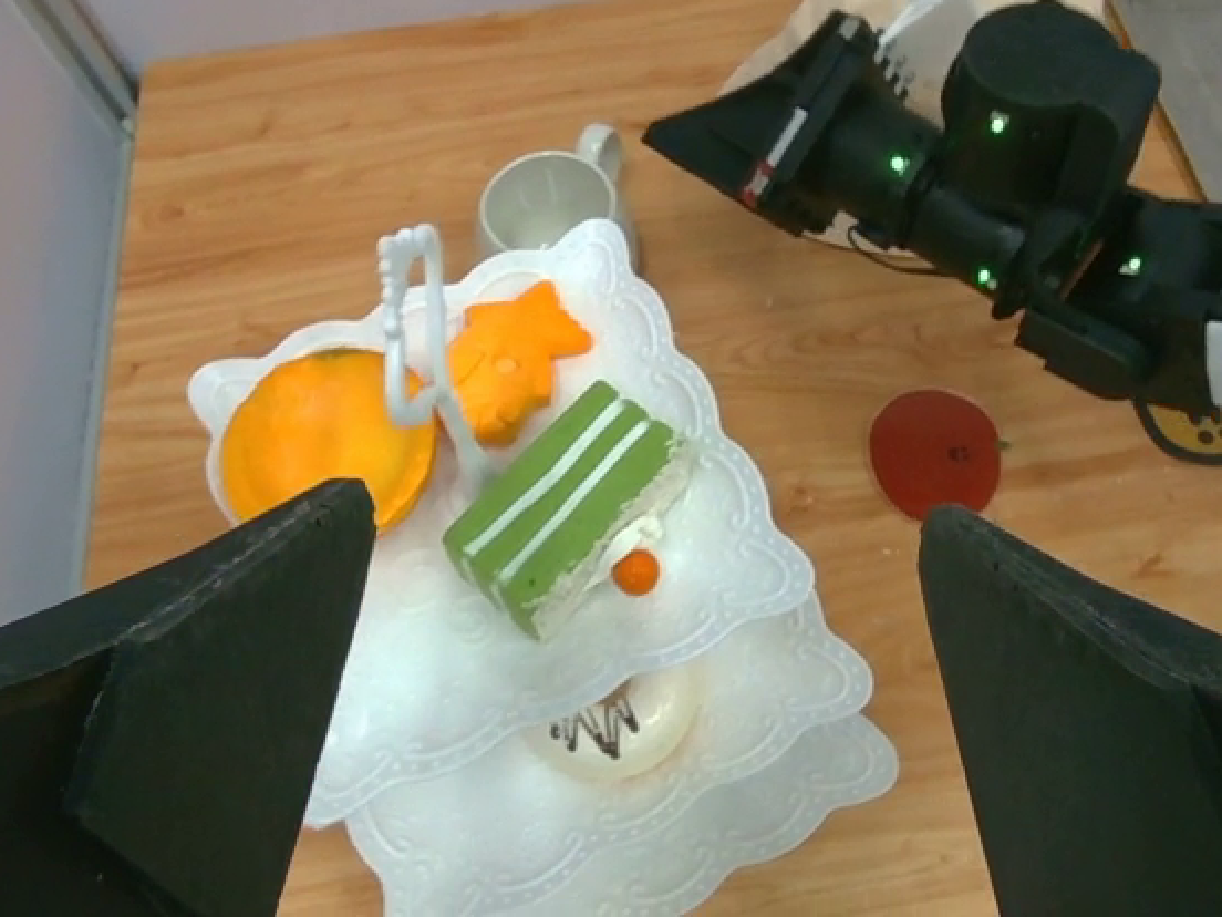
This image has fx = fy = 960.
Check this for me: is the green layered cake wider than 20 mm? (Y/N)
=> Y
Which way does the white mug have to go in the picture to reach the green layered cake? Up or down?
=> down
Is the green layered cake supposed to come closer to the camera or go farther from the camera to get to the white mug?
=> farther
